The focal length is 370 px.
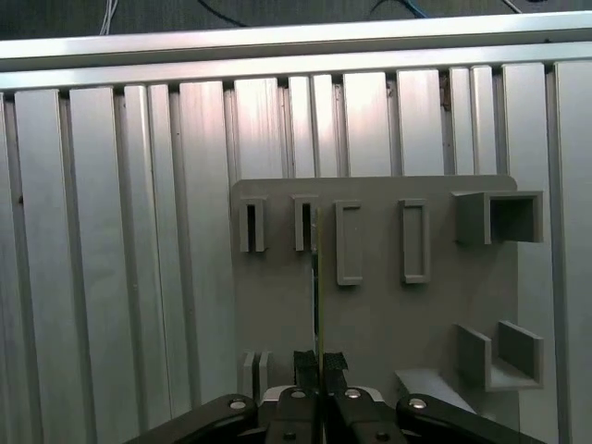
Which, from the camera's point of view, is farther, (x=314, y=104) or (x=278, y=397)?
(x=314, y=104)

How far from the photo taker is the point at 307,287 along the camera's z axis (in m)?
0.262

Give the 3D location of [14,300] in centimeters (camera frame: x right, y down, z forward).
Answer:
(-20.5, 5.3, 26.5)

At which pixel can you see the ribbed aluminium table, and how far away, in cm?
[111, 240], 26.6 cm

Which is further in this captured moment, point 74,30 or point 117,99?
point 74,30

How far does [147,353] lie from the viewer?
10.56 inches

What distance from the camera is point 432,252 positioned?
0.262m

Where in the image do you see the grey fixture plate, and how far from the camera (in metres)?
[371,314], 0.263 metres

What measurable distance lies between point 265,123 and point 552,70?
0.221 metres

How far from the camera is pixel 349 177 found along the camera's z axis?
260 mm

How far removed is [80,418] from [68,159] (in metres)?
0.192

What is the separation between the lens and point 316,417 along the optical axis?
9.9 cm

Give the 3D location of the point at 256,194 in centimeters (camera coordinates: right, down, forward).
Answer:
(-2.7, -2.3, 25.9)

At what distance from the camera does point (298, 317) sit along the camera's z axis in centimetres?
26.2

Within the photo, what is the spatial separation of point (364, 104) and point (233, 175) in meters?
0.109

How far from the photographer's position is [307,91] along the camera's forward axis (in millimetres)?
267

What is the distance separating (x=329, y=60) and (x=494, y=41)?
124mm

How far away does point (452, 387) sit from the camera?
26.6 centimetres
